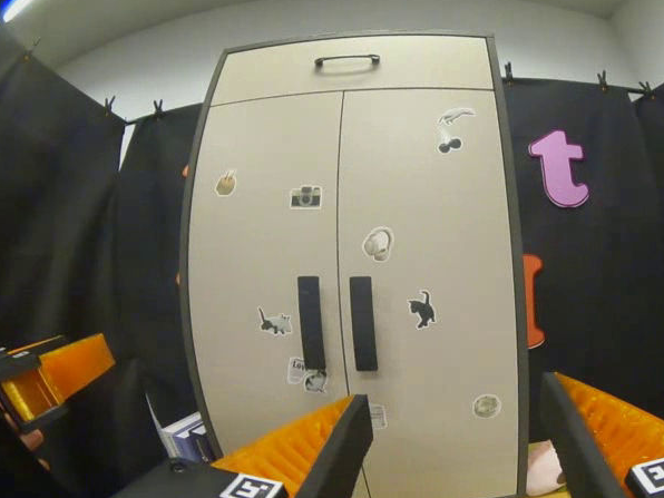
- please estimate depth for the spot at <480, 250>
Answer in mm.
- 460 millimeters
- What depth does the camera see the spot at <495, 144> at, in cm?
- 47.5 centimeters
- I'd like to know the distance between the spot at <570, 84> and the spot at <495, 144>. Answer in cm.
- 77.6 centimeters
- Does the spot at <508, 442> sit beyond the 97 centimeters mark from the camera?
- No
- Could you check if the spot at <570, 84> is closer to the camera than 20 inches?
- No
